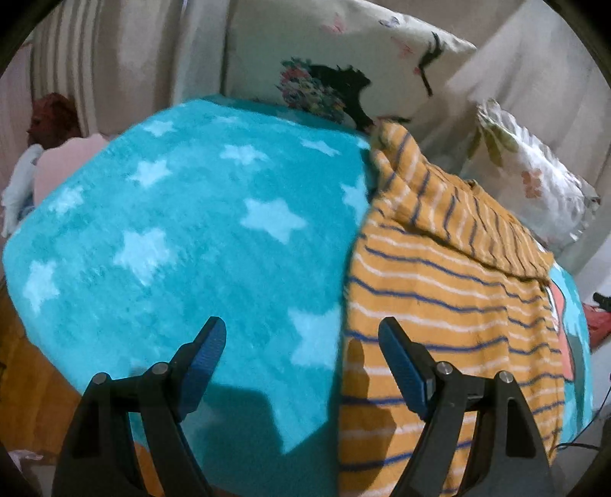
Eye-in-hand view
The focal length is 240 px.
Input: camera to pixel (281, 239) distance pls
Output: ~192 mm
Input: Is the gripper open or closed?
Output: It is open.
Input: pixel (306, 395) vs pixel (205, 275), which is further away
Output: pixel (205, 275)
Input: quick check: the sweater at pixel (439, 306) or pixel (454, 239) closer to cam?
Output: the sweater at pixel (439, 306)
Input: What is the distance between the sweater at pixel (439, 306) and pixel (205, 275), measured point to point?
Output: ~190 mm
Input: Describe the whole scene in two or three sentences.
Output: A bed has a bright teal cover with pale stars, and an orange cloth with blue and white stripes lies on it, partly folded over. Light-coloured pillows with printed pictures rest at the far end, in front of pale curtains. Black gripper fingers reach in from the bottom of the view.
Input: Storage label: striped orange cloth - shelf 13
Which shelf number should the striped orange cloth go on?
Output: The striped orange cloth should go on shelf 13.
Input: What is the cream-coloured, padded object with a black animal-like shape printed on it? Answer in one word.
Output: Pillow
